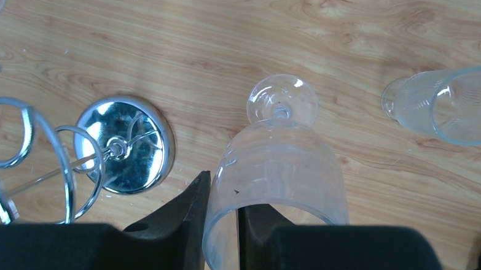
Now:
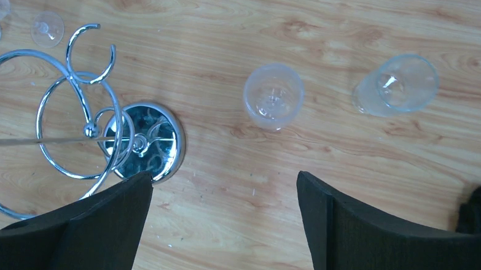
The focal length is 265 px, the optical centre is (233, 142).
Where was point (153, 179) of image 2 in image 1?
[139, 189]
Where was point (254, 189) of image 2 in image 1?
hidden
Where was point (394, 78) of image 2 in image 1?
[446, 90]
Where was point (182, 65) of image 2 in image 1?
[167, 49]
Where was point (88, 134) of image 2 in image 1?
moved
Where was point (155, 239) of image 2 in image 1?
hidden
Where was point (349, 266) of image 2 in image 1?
on the gripper
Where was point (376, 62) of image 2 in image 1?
[419, 55]
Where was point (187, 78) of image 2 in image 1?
[173, 65]
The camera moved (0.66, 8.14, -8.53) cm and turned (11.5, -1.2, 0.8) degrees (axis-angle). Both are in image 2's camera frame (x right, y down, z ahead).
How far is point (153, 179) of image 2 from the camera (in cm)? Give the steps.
Match in image 1: (139, 189)
Lens distortion: small
Corrected for the turn = (139, 189) rotated by (-11.5, 1.2, -0.8) degrees = (141, 247)
Disparity in y = 247 - 179 = 68 px
Pixels from centre = 247 - 142 = 105 px
Depth = (focal length · move down - pixels from centre · move ahead) / disparity = (265 · 8.14 - 105 · (-8.53)) / 68 = (2157.1 - (-895.65)) / 68 = 3052.75 / 68 = 44.9 cm
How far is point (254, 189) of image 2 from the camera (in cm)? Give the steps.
Match in image 1: hidden, so can't triangulate
Depth by eye ≈ 44.4 cm
